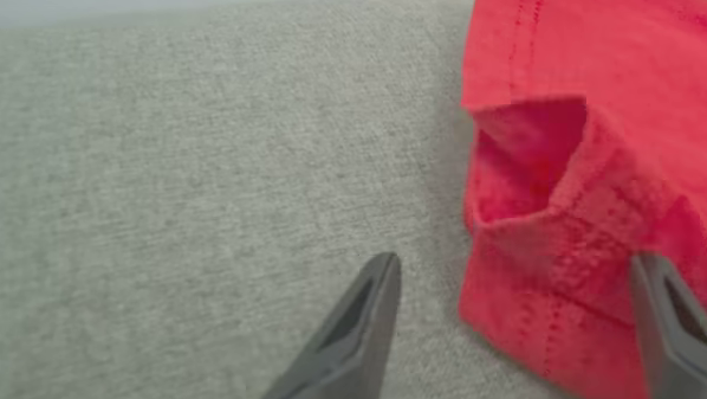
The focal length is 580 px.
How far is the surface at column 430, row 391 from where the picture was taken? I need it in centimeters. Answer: Approximately 10.0 cm.
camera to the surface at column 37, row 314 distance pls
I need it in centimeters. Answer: Approximately 11.4 cm.
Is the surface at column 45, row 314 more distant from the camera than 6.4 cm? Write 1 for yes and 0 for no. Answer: 1
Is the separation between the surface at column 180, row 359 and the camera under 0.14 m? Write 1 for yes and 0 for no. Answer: 1
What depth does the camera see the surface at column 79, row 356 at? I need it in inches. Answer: Approximately 4.2 in.
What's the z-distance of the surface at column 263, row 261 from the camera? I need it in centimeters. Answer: Approximately 11.8 cm.
